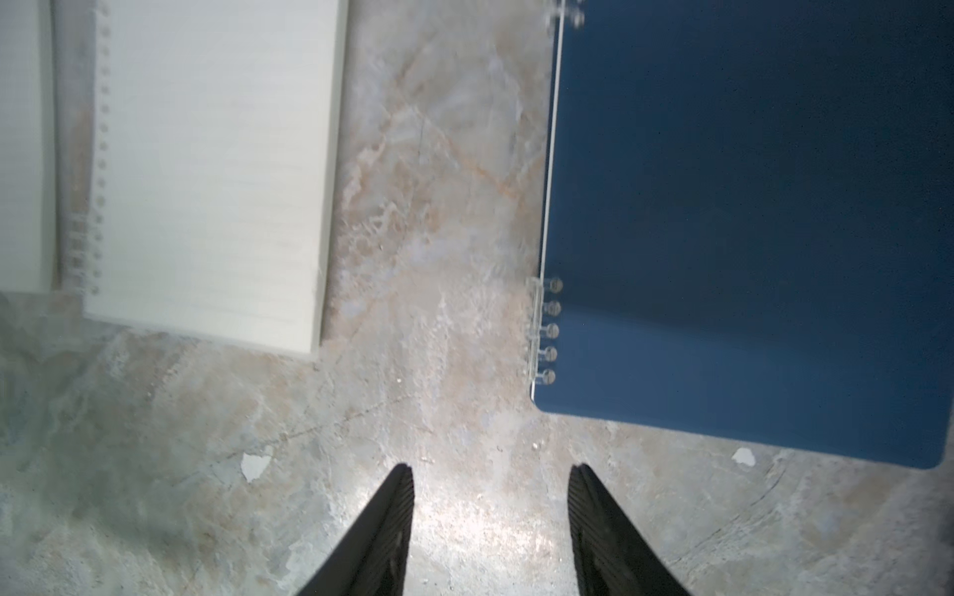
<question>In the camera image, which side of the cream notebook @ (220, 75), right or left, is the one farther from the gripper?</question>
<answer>left</answer>
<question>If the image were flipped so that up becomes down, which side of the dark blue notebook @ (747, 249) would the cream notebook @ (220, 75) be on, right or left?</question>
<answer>left</answer>
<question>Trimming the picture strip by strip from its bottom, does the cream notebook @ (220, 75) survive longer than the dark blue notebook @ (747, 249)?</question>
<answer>yes</answer>
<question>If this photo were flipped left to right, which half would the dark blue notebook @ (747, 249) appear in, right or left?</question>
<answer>left</answer>
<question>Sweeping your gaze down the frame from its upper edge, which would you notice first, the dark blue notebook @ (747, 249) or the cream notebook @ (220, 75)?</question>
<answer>the cream notebook</answer>
